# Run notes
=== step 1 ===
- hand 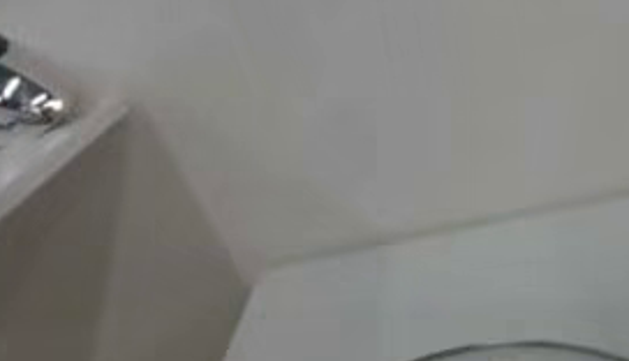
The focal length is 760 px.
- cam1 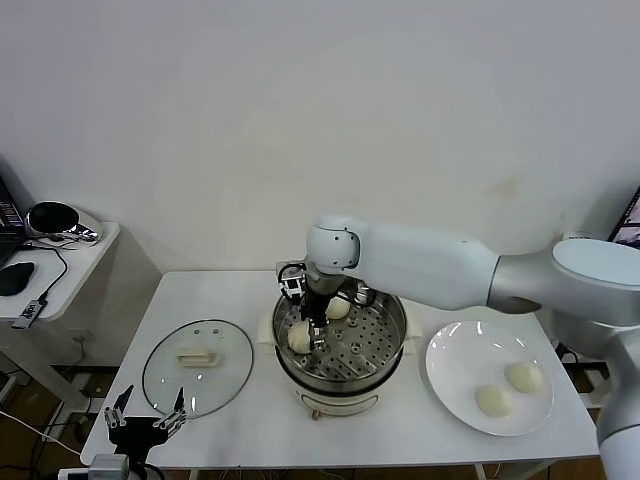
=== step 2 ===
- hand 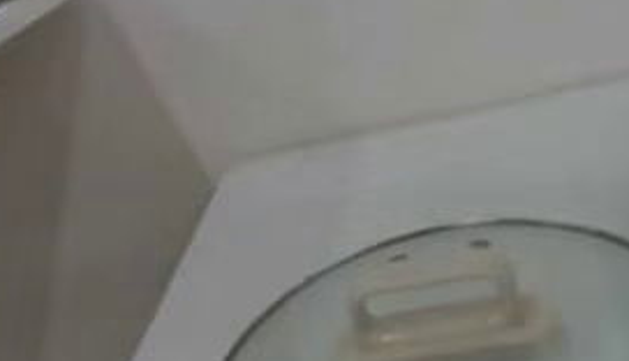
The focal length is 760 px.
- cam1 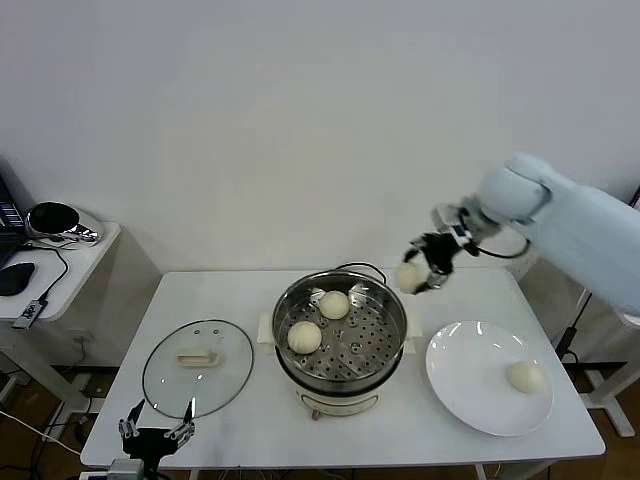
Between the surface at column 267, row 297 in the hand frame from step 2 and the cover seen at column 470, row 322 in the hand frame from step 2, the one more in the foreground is the cover seen at column 470, row 322 in the hand frame from step 2.
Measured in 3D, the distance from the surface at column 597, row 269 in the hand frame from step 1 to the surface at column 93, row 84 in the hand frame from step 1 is 19.1 inches.
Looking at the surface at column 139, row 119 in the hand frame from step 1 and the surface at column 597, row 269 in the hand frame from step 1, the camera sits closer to the surface at column 597, row 269 in the hand frame from step 1.
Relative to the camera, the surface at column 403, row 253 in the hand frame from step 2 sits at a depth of 20.1 inches.
